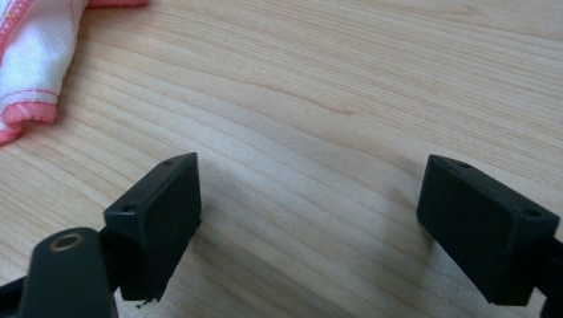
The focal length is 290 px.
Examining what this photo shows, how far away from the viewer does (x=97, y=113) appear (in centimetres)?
12.3

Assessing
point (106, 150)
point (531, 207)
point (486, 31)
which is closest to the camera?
point (531, 207)

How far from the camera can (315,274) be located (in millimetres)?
93

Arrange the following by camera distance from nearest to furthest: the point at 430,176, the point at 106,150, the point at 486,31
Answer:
the point at 430,176
the point at 106,150
the point at 486,31

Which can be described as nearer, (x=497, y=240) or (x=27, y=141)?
(x=497, y=240)

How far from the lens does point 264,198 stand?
0.105 metres

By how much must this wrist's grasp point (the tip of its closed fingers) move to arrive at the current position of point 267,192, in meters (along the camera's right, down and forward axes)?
(-0.014, 0.006, -0.006)

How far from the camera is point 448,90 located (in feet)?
0.419

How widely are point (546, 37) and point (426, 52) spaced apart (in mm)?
62

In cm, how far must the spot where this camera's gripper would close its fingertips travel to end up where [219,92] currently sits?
5.4

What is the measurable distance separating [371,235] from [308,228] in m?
0.021

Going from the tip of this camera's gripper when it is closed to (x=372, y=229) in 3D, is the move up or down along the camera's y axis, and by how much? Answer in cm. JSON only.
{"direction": "down", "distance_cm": 1.8}

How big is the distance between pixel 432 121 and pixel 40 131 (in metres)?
0.163

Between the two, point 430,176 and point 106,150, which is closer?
point 430,176

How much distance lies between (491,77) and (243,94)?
0.114 meters

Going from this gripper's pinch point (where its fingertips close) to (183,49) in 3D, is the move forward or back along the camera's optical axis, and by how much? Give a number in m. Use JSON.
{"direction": "forward", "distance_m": 0.029}

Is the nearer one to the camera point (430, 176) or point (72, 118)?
point (430, 176)

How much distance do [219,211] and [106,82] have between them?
84mm

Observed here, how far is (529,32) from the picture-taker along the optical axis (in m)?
0.145

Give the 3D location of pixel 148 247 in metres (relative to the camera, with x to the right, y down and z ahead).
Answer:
(-0.029, 0.020, 0.063)

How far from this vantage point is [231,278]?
92mm

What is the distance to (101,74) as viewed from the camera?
0.134 meters

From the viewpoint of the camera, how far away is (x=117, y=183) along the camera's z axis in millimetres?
108

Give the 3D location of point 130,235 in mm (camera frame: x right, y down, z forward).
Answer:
(-32, 17, 62)

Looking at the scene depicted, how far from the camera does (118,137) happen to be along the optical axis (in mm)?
118

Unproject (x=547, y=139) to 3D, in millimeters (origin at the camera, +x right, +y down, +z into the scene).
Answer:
(108, -8, 116)

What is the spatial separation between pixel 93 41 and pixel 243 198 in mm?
116
